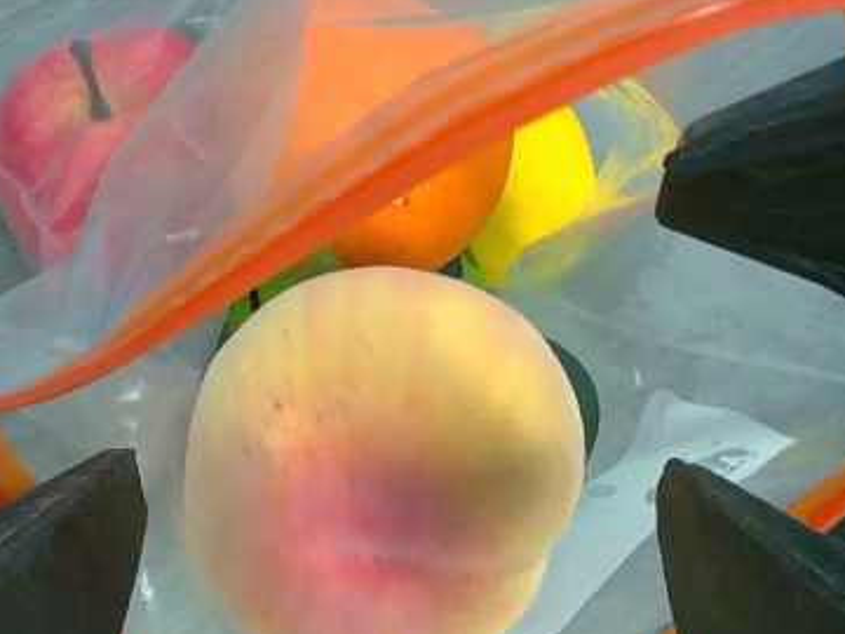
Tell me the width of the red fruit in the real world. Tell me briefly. That'd be about 35 mm.
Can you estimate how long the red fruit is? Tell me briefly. It measures roughly 63 mm.
